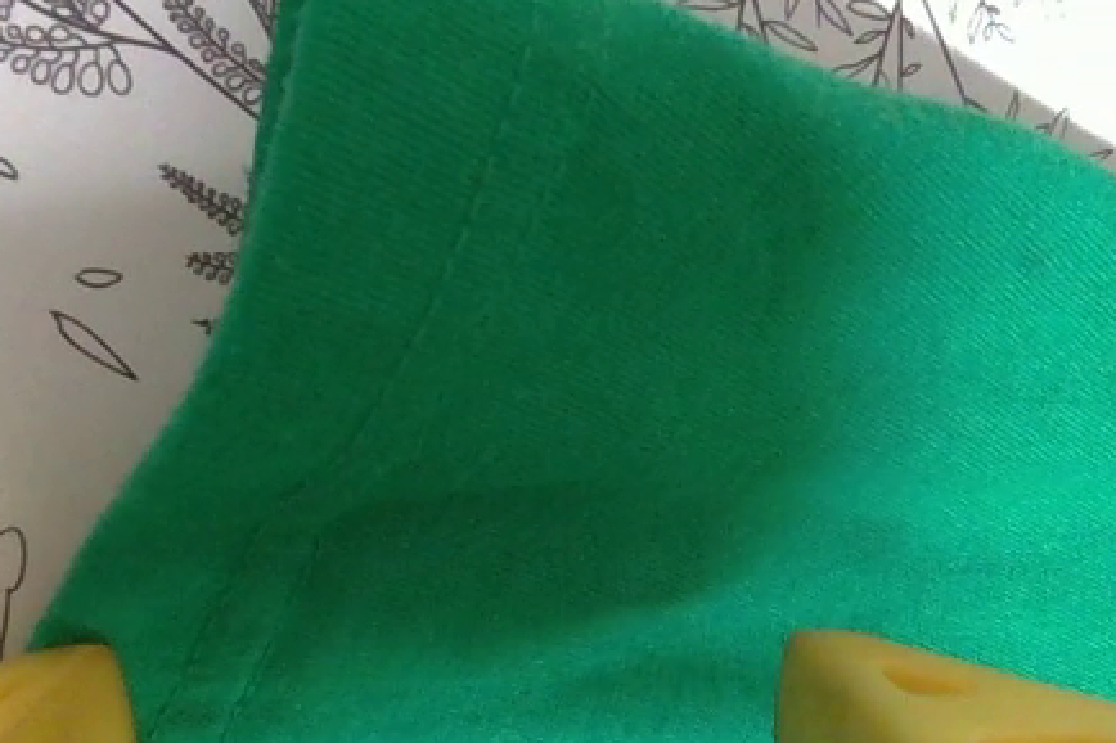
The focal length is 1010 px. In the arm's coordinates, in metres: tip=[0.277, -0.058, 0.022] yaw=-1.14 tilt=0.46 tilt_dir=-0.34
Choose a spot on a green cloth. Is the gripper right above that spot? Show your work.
Green cloth: at (651, 345)
Spot straight below the gripper: (427, 655)
Gap right in the picture ≈ 0.022 m
Gap up in the picture ≈ 0.031 m
Picture right, in the arm's axes = (cos(yaw), sin(yaw)) = (cos(-1.14), sin(-1.14)) = (0.418, -0.909)
Picture up, in the arm's axes = (-sin(yaw), cos(yaw)) = (0.909, 0.418)
Move = gap right * picture right + gap up * picture up = 0.022 * (0.418, -0.909) + 0.031 * (0.909, 0.418) = (0.037, -0.007) m
New position = tip + move = (0.277, -0.058) + (0.037, -0.007) = (0.314, -0.065) m
Distance to move = sqrt(0.037^2 + (-0.007)^2) = 0.038 m
Lined up (within 0.02 m)? 0.038 >= 0.02, so no
